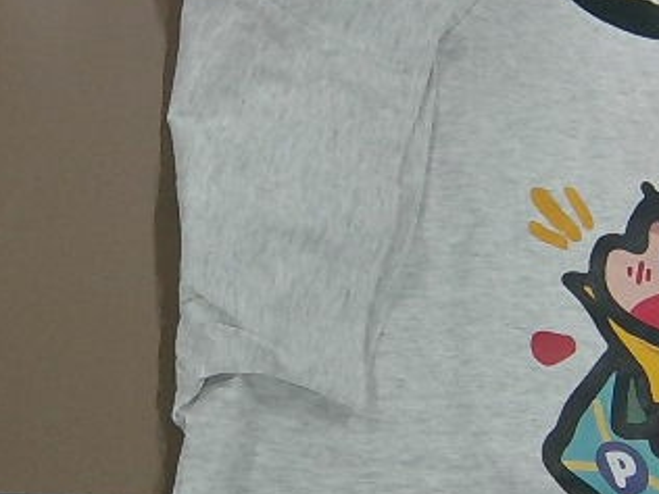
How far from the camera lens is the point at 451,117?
47.0 cm

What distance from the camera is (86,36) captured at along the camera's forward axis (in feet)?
1.36

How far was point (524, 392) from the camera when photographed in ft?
1.41

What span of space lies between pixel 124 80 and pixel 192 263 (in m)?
0.09

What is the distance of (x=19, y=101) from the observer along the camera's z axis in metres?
0.39

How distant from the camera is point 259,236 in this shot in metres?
0.41

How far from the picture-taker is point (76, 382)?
362 millimetres

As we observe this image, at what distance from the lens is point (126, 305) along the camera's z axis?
380 mm

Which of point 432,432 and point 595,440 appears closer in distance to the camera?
point 432,432

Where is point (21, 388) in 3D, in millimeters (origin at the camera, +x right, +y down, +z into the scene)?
(-114, 52, 354)

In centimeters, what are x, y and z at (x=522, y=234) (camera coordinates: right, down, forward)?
(9.0, -0.6, 45.9)

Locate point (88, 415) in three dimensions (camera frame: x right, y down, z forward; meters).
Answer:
(-0.090, 0.063, 0.360)

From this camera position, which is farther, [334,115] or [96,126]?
[334,115]

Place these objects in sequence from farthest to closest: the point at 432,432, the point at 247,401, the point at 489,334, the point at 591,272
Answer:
the point at 591,272 → the point at 489,334 → the point at 432,432 → the point at 247,401

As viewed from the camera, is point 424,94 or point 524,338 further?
point 424,94

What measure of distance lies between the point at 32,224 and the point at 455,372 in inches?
7.37

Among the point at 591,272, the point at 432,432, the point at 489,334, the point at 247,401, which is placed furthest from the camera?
the point at 591,272

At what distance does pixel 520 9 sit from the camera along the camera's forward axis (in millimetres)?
507

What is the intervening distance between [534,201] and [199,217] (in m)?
0.17

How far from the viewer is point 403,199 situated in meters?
0.44

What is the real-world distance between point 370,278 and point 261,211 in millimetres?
55

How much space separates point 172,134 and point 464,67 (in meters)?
0.16

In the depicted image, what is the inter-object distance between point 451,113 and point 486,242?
2.64 inches
